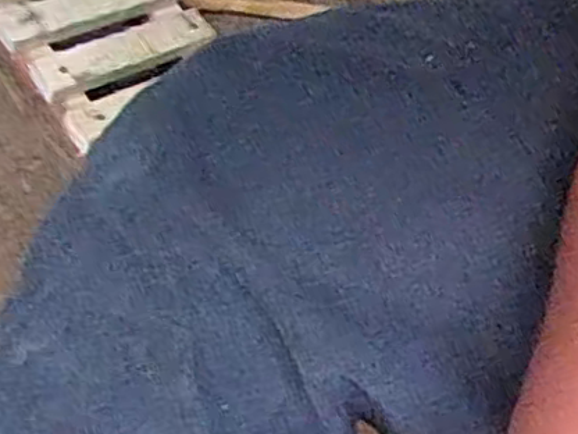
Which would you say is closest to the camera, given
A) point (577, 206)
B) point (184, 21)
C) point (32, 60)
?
point (577, 206)

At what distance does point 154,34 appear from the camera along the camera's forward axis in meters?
0.55

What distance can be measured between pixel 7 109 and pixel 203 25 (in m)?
0.14

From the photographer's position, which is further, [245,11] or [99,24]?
[245,11]

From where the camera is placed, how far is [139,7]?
1.835ft

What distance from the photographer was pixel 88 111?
501 millimetres

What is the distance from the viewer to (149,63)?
0.54 m

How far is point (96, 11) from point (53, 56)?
0.05m

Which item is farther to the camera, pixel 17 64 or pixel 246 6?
pixel 246 6

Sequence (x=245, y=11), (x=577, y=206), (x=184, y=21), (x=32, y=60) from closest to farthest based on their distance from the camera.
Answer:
(x=577, y=206) → (x=32, y=60) → (x=184, y=21) → (x=245, y=11)

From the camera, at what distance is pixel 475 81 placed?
1.014ft

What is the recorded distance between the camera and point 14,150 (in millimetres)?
530

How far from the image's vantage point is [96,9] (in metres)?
0.54

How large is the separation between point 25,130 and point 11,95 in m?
0.02

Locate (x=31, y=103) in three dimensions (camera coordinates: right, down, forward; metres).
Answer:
(-0.157, -0.069, 0.519)

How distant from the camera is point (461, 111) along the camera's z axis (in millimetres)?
306

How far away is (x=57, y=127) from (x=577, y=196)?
33.7 cm

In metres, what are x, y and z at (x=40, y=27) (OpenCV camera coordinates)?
(-0.152, -0.116, 0.520)

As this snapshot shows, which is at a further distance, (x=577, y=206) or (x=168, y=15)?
(x=168, y=15)

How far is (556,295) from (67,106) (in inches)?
13.27

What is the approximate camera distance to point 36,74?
506 mm

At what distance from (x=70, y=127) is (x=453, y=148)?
27.2 cm

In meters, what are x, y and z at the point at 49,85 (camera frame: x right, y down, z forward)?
(-0.141, -0.077, 0.501)
